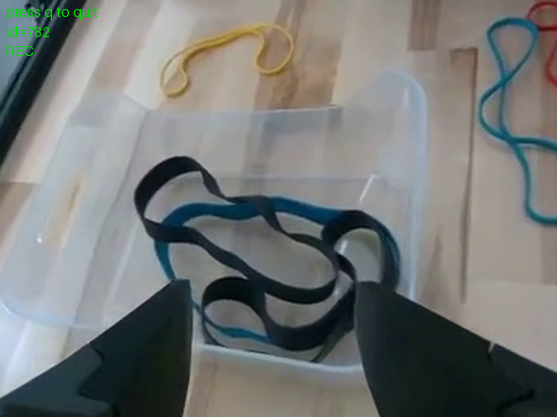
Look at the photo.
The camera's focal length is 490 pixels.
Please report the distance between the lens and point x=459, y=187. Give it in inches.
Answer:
It's 11.1 in away.
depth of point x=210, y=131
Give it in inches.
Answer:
About 13.9 in.
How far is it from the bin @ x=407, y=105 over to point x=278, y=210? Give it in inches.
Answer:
Looks like 4.2 in.
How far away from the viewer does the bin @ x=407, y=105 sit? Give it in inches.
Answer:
Maybe 12.5 in.
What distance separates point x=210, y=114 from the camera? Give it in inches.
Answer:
I'd estimate 14.2 in.
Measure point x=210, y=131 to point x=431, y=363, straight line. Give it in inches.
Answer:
I get 11.7 in.
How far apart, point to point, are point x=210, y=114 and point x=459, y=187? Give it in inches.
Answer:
I'd say 7.0 in.
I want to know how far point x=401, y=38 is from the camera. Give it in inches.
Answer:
I'd say 13.6 in.
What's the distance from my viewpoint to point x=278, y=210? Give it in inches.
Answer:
About 11.4 in from the camera.
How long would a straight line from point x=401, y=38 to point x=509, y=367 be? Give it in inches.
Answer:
Around 12.3 in, point to point.
